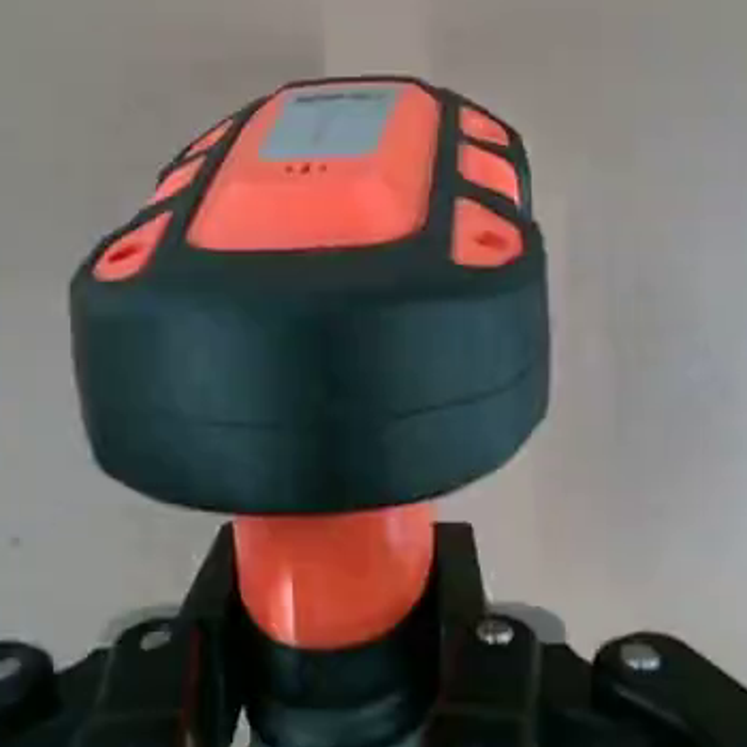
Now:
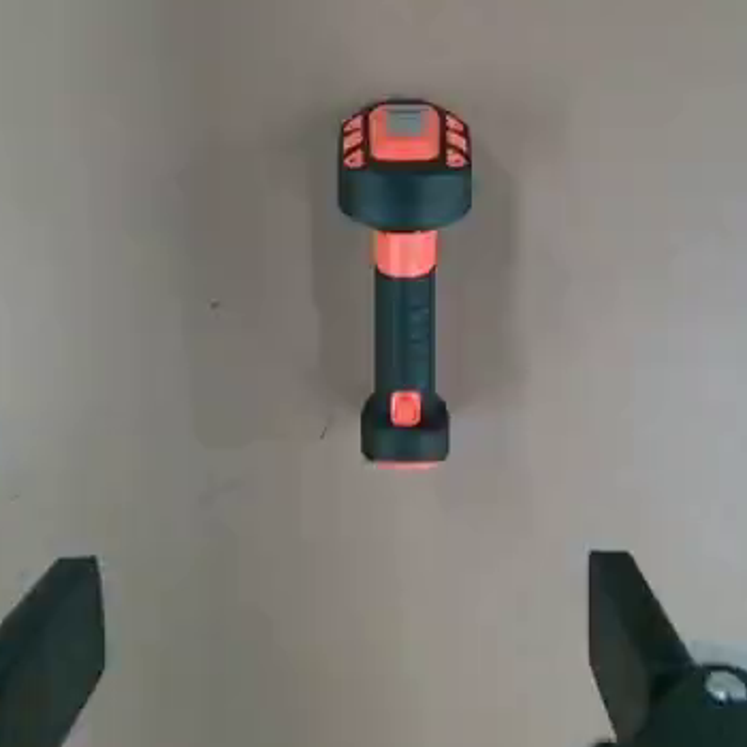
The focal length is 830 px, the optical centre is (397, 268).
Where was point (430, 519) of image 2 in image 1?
out of view
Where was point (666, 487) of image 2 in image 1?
out of view
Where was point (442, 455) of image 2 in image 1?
out of view
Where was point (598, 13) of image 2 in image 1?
out of view
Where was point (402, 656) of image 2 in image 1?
out of view
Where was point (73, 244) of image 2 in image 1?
out of view
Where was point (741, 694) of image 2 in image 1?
on the gripper
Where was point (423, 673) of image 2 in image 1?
out of view
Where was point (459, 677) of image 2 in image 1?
out of view
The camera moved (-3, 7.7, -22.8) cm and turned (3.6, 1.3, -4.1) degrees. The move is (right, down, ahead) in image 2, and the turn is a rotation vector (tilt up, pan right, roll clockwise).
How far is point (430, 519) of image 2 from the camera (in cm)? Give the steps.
Match in image 1: out of view, so can't triangulate
Estimated depth ≈ 50.5 cm
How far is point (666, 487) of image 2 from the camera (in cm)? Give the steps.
Match in image 1: out of view, so can't triangulate
Estimated depth ≈ 50.0 cm
